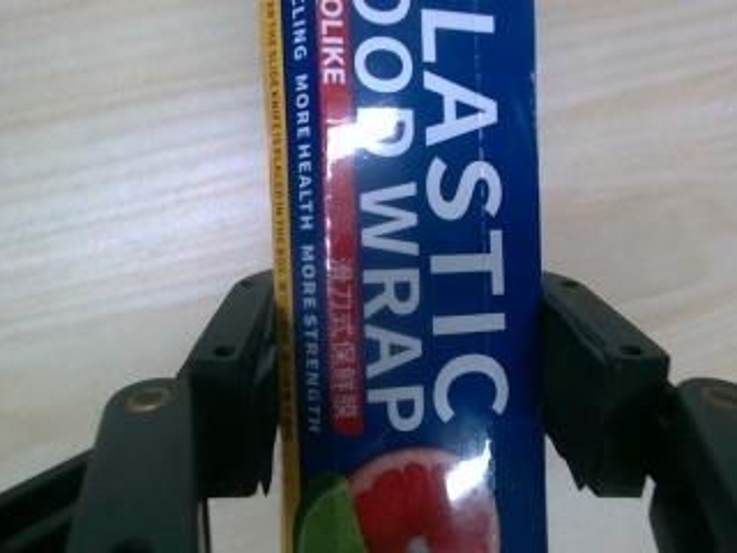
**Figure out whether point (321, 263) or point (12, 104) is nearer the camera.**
point (321, 263)

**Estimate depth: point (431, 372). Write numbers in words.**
eight centimetres

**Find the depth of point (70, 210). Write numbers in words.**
thirteen centimetres

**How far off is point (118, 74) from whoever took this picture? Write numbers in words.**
thirteen centimetres

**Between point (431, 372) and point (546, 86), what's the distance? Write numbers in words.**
ten centimetres

